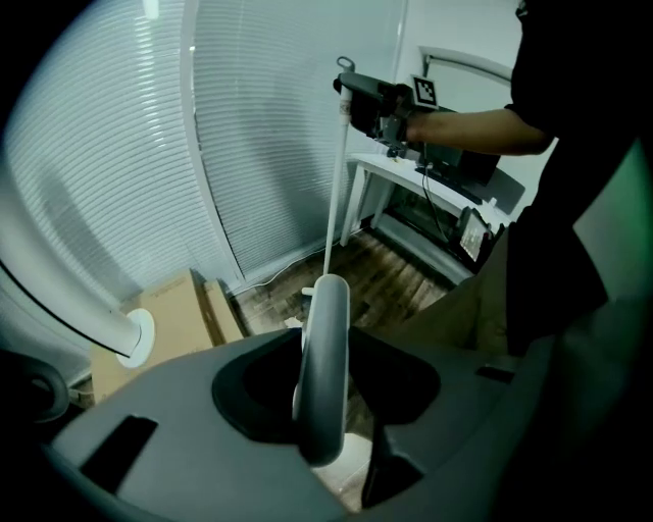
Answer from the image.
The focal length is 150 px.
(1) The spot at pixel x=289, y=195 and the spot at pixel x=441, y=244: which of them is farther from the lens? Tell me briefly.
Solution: The more distant is the spot at pixel x=441, y=244.
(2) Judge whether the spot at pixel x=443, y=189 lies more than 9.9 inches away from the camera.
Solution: yes
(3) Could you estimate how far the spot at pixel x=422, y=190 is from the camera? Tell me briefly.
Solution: I'd estimate 24.8 inches.
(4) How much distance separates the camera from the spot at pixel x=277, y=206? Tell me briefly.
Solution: About 29.7 inches from the camera.
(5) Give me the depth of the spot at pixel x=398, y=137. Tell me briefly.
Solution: It's 9.5 inches away.
